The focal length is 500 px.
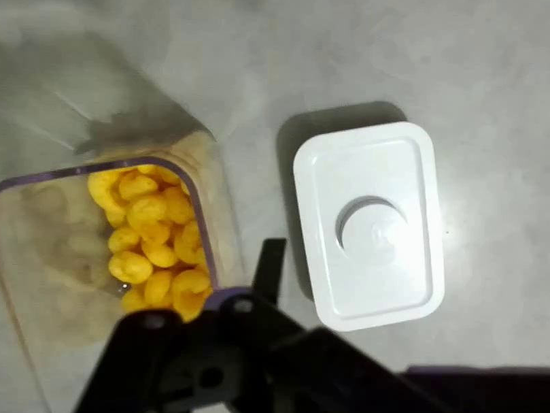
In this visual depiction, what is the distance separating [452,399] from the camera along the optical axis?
83 mm

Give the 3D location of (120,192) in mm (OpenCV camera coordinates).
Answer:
(-104, -10, 355)

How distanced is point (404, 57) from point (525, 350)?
29.0 centimetres

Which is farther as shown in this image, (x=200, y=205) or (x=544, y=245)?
(x=544, y=245)

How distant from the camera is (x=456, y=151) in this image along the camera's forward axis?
38.4 cm

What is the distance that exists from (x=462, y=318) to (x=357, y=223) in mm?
134

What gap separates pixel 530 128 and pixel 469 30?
9.2cm

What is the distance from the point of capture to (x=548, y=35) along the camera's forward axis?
0.355 meters

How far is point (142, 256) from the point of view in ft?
1.204

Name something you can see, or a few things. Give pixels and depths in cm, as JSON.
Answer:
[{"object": "lid", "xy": [374, 286], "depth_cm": 42.1}]

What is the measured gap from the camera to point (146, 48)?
36.8cm

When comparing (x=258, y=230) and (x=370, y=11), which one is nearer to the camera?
(x=370, y=11)

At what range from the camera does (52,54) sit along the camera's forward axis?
37.1 centimetres

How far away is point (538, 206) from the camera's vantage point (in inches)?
15.61

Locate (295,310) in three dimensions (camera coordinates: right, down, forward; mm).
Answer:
(18, 89, 428)

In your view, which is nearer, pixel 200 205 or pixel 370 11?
pixel 200 205

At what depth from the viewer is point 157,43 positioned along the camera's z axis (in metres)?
0.367

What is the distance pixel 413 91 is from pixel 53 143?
0.271 meters
